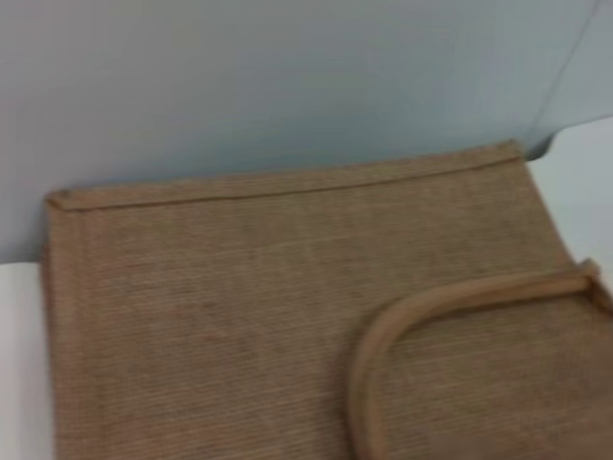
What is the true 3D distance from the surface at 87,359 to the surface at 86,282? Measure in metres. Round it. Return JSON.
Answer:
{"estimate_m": 0.04}
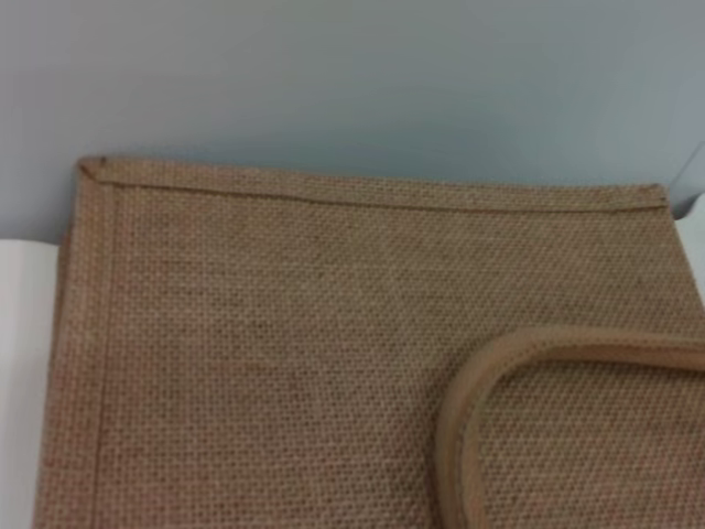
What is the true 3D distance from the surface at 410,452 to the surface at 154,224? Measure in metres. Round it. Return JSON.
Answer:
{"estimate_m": 0.12}
